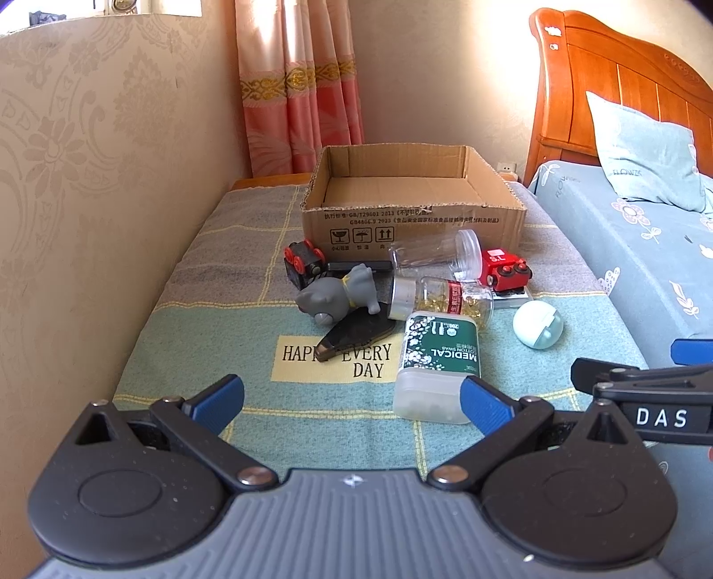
### What's the distance to the spot at [475, 42] from the camera position in cm?
About 86.6 centimeters.

### Can you tell how much farther the camera is from the spot at [230, 218] than from the spot at [279, 356] in cm?
About 18.1 centimeters.

### How far away from the viewer does the spot at [343, 90] sit in cm?
About 78.1 centimeters.

### Can you tell me whether the spot at [517, 328] or the spot at [567, 218] is closer to the camera?
The spot at [517, 328].

### What depth does the camera see the spot at [303, 364] at in cm?
About 28.9 centimeters.

### Tell me the distance between the spot at [303, 364] and the spot at [343, 90]. Report lengths in cm.
About 79.8 centimeters.

### So how far is the spot at [567, 218] from the spot at [279, 356] in cm?
About 95.6 centimeters.

